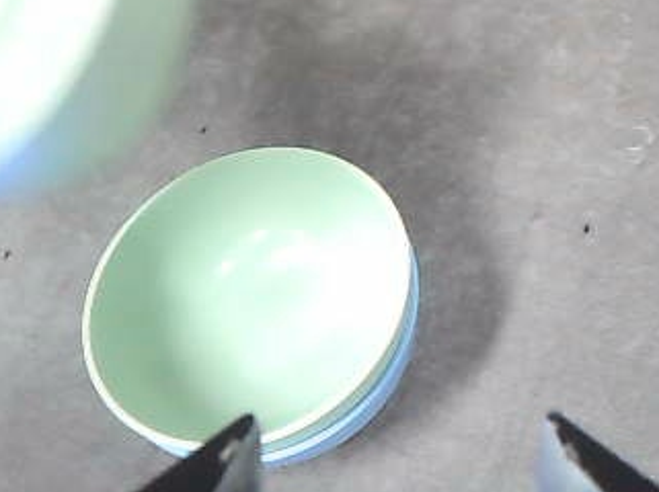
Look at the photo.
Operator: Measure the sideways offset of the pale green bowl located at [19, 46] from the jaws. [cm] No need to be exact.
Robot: left 15
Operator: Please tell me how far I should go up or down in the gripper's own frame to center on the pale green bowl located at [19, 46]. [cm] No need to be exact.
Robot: up 2
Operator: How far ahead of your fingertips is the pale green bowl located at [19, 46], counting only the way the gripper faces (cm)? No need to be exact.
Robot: 25
